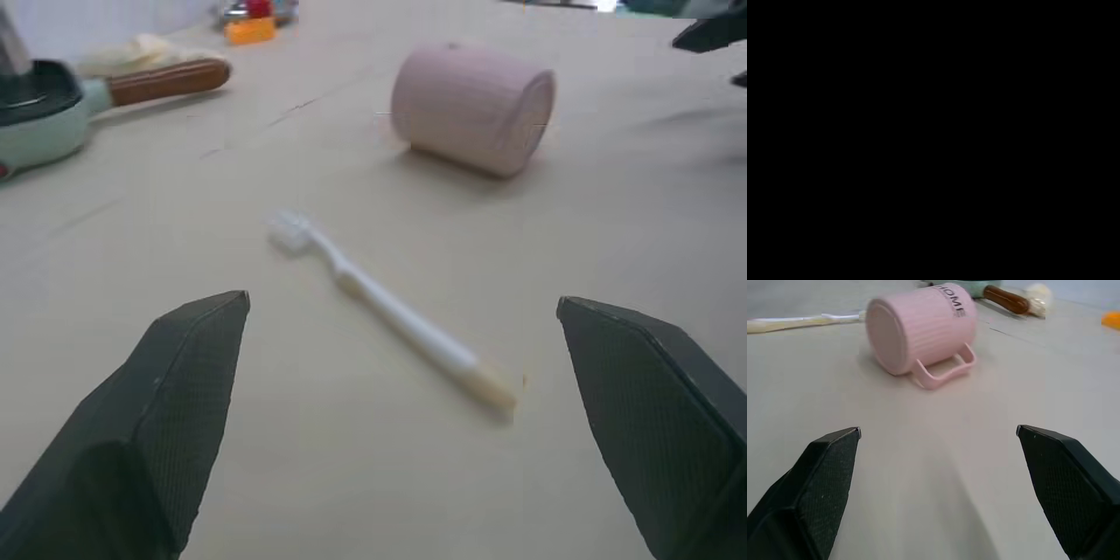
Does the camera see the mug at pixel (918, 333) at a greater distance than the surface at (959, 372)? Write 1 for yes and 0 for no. 0
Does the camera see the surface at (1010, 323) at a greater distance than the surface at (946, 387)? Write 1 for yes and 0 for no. 1
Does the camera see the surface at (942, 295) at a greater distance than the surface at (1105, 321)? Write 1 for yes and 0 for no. 0
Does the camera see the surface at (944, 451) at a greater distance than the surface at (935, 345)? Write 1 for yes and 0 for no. 0
